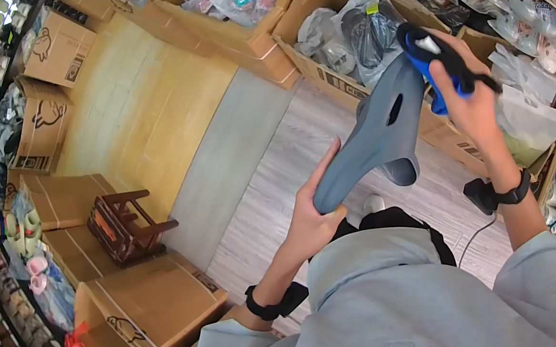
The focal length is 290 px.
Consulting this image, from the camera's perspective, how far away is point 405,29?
0.28 m

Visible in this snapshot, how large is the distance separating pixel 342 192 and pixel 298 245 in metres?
0.10

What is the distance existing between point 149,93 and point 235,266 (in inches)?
51.86

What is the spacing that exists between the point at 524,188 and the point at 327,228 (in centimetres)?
28.6

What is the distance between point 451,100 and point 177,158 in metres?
1.81

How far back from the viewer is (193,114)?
184.5 cm

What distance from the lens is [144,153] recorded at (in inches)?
76.23

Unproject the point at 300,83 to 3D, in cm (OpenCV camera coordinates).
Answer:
(12.2, -50.6, 160.0)

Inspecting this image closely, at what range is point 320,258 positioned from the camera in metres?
0.65

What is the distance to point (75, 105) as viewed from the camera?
88.60 inches

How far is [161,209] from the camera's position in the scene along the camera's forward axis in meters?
1.91

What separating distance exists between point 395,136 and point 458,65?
0.392 feet

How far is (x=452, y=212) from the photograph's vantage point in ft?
4.54

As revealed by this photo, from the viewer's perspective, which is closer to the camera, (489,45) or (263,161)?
(489,45)

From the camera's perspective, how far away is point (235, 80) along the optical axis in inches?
69.78

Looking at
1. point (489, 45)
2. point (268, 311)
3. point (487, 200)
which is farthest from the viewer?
point (489, 45)

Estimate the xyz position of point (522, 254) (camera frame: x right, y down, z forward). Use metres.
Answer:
(0.358, 0.138, 0.315)

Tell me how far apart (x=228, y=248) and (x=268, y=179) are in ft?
1.68

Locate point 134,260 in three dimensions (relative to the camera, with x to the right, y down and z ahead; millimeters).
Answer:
(-847, 521, 1524)

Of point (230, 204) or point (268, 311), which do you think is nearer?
point (268, 311)

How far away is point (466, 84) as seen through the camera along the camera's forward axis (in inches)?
10.37

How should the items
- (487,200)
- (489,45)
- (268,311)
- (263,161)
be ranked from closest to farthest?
1. (487,200)
2. (268,311)
3. (489,45)
4. (263,161)
